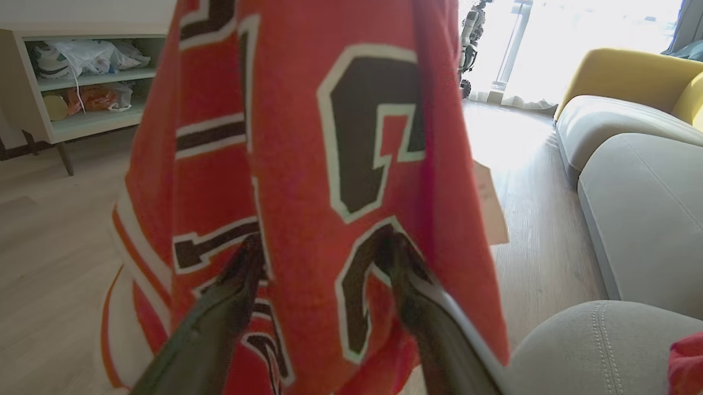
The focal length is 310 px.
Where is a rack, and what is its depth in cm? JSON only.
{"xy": [5, 41], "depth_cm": 96.6}
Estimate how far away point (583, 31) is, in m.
2.872
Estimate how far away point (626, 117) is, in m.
1.396
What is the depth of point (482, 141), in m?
2.146
